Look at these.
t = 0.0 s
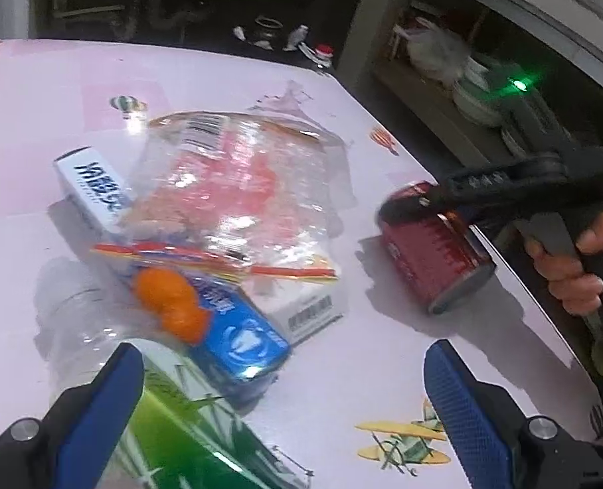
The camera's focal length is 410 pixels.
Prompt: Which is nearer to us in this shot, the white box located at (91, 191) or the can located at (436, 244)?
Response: the white box

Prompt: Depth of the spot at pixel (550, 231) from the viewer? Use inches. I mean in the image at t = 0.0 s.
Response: ~9.9 inches

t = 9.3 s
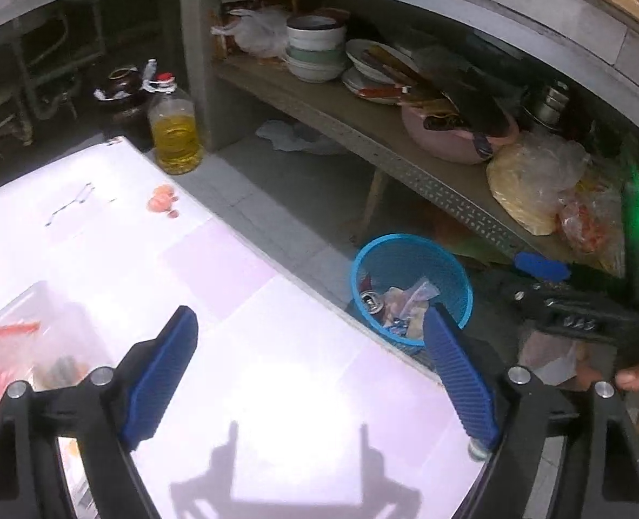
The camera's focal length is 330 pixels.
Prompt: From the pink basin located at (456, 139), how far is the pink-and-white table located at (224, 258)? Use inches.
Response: ~18.9 inches

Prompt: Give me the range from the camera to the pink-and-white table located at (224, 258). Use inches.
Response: ~12.2 inches

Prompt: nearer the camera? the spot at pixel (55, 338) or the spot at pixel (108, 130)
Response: the spot at pixel (55, 338)

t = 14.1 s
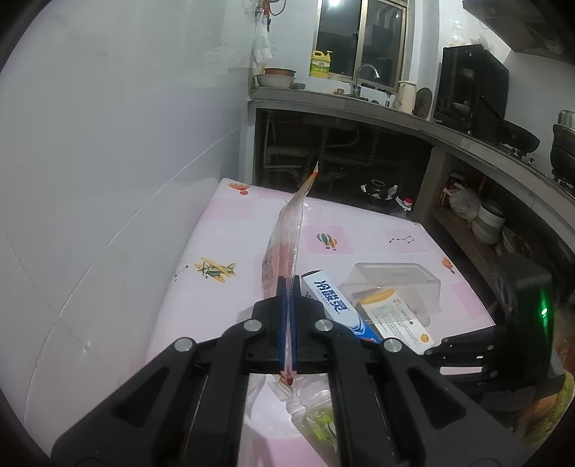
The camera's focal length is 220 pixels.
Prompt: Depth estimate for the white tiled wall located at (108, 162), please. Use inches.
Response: ~6.4 inches

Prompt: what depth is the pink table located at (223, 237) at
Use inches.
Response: ~16.2 inches

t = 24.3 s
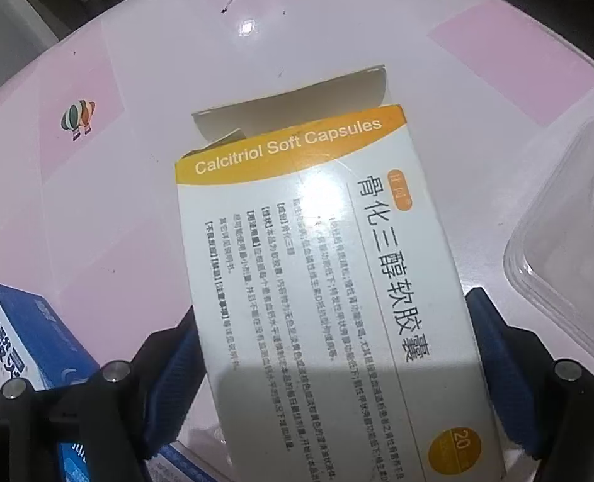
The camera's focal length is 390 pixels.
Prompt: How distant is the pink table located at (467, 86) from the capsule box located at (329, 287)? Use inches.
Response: ~6.2 inches

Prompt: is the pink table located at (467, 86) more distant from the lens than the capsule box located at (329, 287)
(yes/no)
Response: yes

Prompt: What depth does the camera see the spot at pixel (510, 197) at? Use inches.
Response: ~6.3 inches

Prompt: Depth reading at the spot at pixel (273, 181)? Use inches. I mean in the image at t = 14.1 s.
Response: ~66.4 inches

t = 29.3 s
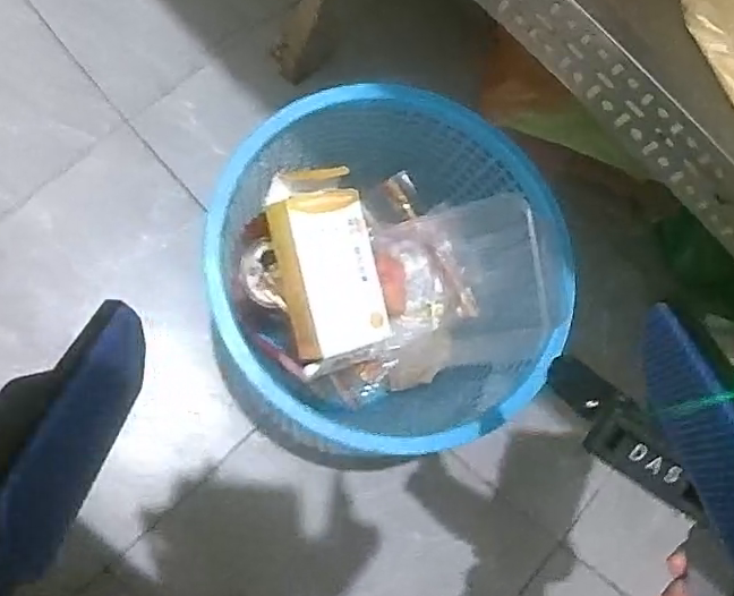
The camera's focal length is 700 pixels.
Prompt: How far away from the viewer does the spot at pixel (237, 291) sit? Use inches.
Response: ~20.1 inches

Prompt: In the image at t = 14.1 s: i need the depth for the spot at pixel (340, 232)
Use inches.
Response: ~18.8 inches

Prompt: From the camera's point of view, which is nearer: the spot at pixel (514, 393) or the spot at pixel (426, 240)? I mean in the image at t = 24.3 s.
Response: the spot at pixel (514, 393)

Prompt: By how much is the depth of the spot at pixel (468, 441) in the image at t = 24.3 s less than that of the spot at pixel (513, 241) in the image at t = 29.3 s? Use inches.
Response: 16.8 inches

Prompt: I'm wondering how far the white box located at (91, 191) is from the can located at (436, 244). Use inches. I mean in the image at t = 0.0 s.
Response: ~9.4 inches

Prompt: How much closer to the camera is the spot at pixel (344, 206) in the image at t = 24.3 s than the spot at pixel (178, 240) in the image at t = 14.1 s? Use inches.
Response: 10.5 inches

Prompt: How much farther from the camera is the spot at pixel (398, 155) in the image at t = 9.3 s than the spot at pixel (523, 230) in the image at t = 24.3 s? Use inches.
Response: 18.5 inches

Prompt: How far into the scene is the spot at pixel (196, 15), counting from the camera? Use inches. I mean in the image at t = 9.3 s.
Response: ~28.4 inches

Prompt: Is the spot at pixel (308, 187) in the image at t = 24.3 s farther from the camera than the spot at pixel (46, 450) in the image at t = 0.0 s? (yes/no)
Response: yes

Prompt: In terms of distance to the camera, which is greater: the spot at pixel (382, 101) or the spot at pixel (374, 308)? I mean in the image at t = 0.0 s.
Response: the spot at pixel (382, 101)

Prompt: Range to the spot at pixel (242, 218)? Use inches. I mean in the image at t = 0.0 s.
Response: ~8.8 inches

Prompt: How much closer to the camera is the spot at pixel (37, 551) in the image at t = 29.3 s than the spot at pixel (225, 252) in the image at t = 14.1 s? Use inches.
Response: 11.8 inches

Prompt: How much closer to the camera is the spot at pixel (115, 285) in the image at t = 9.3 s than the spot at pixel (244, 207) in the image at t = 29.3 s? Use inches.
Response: 8.0 inches

